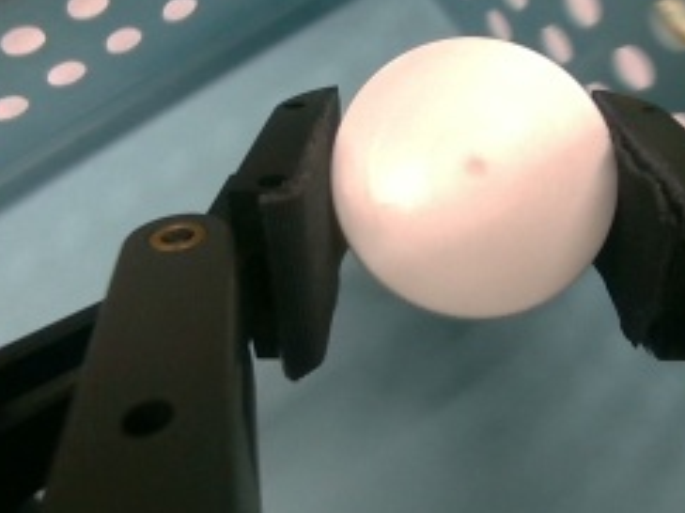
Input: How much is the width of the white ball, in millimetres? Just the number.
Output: 39
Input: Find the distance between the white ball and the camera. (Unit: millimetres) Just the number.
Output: 77
